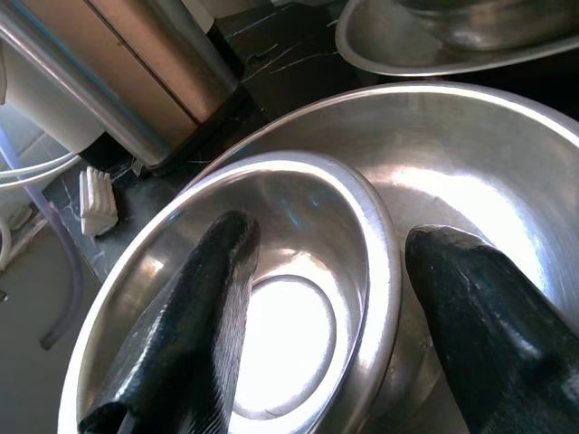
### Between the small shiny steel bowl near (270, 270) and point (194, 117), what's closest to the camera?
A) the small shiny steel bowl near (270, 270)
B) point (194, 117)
A) the small shiny steel bowl near (270, 270)

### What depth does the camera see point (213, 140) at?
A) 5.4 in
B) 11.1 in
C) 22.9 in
B) 11.1 in

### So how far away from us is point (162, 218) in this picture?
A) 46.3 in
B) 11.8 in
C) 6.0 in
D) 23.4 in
C) 6.0 in

